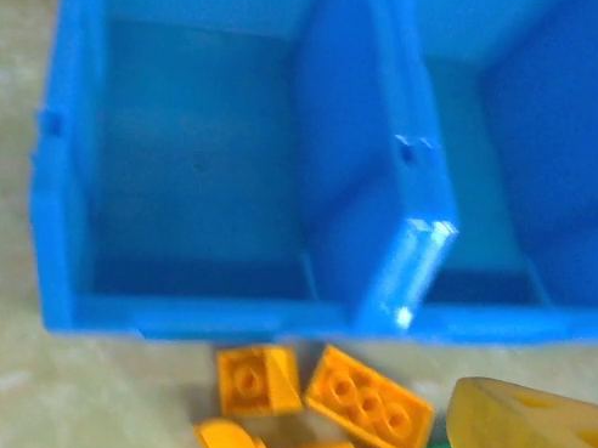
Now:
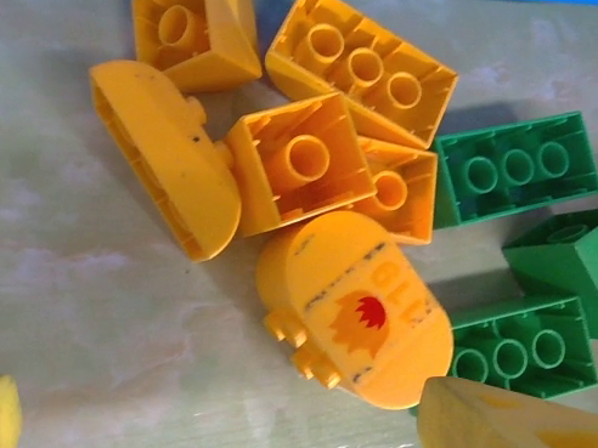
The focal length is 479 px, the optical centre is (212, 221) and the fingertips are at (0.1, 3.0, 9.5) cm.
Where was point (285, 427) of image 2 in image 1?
out of view
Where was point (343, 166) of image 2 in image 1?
out of view
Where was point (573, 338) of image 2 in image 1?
out of view
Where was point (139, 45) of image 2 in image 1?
[222, 386]
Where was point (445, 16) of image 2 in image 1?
[423, 348]
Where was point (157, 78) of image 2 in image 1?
[240, 433]
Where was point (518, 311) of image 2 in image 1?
out of view
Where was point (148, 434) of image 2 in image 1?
out of view
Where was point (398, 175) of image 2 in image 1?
out of view
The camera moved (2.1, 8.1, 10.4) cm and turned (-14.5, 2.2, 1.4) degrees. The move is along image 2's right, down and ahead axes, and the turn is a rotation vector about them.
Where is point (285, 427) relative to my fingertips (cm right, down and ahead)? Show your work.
Same point in image 1: out of view, so can't triangulate
Depth by eye ~ 16.4 cm
Right of the camera = (x - centre x) * depth / focal length = (285 - 212) * 16.4 / 479 = 2.5 cm
Down from the camera = (y - centre y) * depth / focal length = (427 - 221) * 16.4 / 479 = 7.1 cm
Offset = (right, down, depth) - fingertips = (2.5, 7.1, 16.4) - (0.1, 3.0, 9.5) = (2.4, 4.1, 6.9) cm
Between the fingers? no
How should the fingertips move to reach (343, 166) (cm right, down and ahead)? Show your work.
Same point in image 1: out of view, so can't triangulate
Depth by eye ~ 13.9 cm
Right of the camera = (x - centre x) * depth / focal length = (343 - 212) * 13.9 / 479 = 3.8 cm
Down from the camera = (y - centre y) * depth / focal length = (166 - 221) * 13.9 / 479 = -1.6 cm
Offset = (right, down, depth) - fingertips = (3.8, -1.6, 13.9) - (0.1, 3.0, 9.5) = (3.7, -4.6, 4.4) cm
Between the fingers? no
